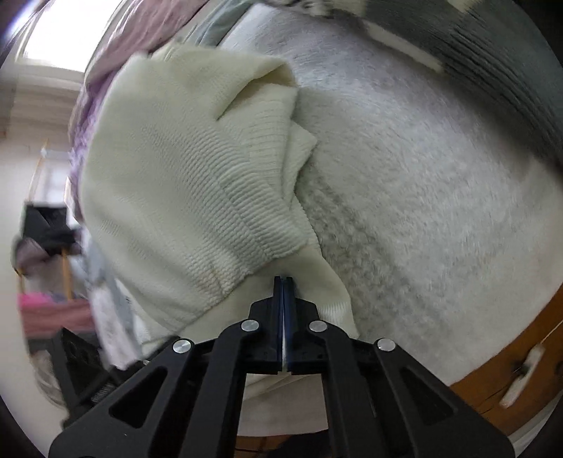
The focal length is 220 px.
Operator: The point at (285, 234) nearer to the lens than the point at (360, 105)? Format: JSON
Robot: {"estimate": true}
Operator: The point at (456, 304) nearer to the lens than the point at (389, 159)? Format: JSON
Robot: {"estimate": true}
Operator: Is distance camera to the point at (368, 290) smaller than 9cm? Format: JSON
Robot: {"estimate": false}
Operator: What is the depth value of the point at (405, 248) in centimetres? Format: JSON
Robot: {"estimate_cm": 11.8}
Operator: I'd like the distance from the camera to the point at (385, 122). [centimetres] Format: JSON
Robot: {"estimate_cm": 12.7}
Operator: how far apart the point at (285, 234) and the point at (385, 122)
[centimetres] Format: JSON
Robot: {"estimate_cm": 10.8}
